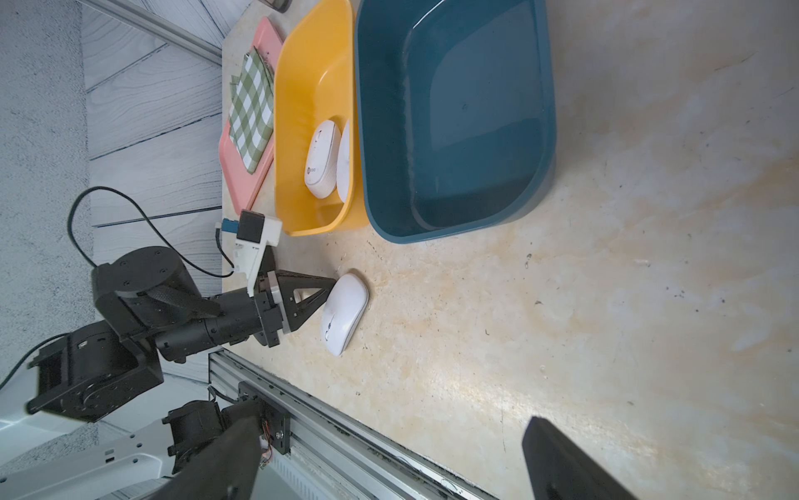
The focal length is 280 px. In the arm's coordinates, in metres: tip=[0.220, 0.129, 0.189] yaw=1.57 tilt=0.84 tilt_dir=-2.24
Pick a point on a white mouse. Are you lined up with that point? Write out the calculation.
White mouse: at (345, 306)
Going straight down, the gripper lands at: (538, 333)
Error right in the picture ≈ -0.231 m
Error up in the picture ≈ 0.001 m
Picture right, in the arm's axes = (cos(yaw), sin(yaw)) = (cos(1.57), sin(1.57)) = (0.001, 1.000)
Picture up, in the arm's axes = (-sin(yaw), cos(yaw)) = (-1.000, 0.001)
Move = error right × picture right + error up × picture up = -0.231 × (0.001, 1.000) + 0.001 × (-1.000, 0.001) = (-0.001, -0.231) m
Goal = tip + move = (0.220, 0.129) + (-0.001, -0.231) = (0.219, -0.102) m
Length of the move = √((-0.001)² + (-0.231)²) = 0.231 m
Lined up (within 0.02 m)? 0.231 ≥ 0.02, so no
